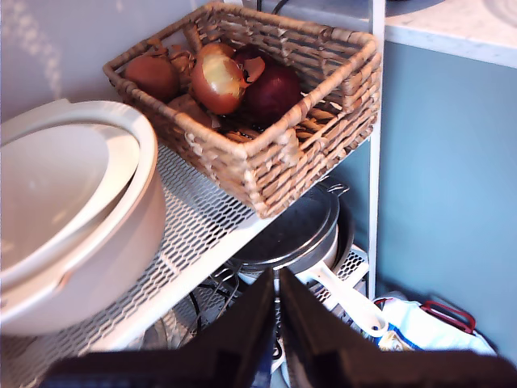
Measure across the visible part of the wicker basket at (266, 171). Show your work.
Physical span ≈ 21.6 cm
Edge pixels: (177, 152), (322, 25)
Span in pixels = √((322 − 177)² + (152 − 25)²) = 193 px
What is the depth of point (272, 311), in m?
0.115
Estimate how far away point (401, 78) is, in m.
0.466
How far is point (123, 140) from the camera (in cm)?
34.5
